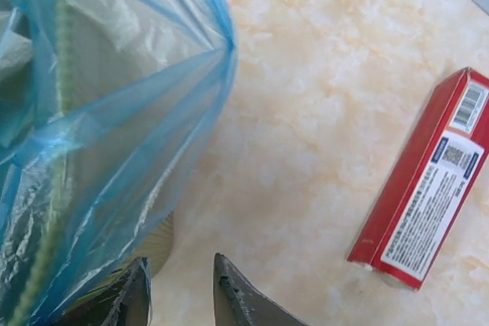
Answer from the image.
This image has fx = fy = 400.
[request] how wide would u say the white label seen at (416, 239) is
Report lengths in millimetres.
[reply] 35
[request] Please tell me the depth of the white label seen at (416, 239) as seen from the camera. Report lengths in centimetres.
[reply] 30.6
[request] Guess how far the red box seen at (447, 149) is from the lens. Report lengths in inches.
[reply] 12.4
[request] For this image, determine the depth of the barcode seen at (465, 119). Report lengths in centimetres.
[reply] 31.7
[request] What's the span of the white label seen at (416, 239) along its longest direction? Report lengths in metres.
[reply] 0.118
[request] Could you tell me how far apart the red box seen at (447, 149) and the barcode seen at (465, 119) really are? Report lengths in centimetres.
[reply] 3.0
